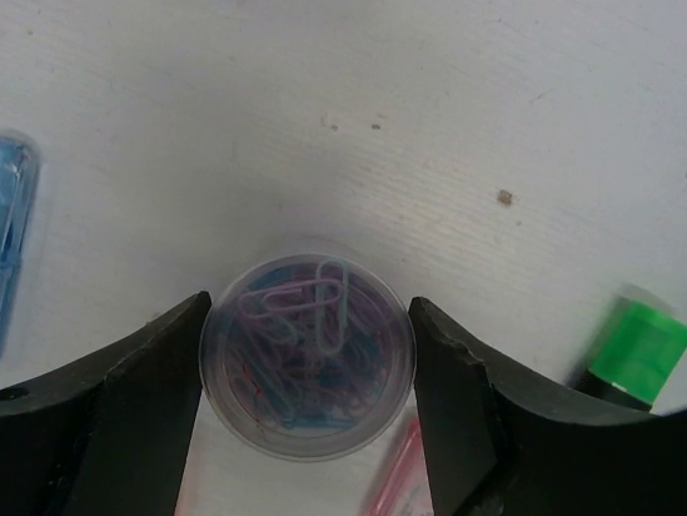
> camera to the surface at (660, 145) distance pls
Around 7.4 in
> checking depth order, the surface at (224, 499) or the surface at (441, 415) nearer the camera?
The surface at (441, 415)
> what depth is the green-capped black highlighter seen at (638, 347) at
Around 7.2 in
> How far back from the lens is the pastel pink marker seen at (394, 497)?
Around 7.3 in
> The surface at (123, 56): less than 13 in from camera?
Yes
